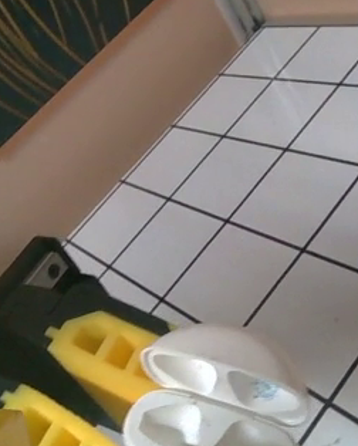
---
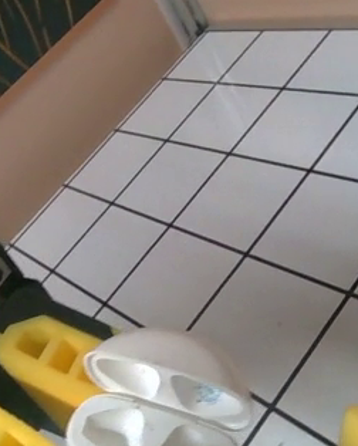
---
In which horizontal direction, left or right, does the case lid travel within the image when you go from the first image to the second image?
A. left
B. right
A
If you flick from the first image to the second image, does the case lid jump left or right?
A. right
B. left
B
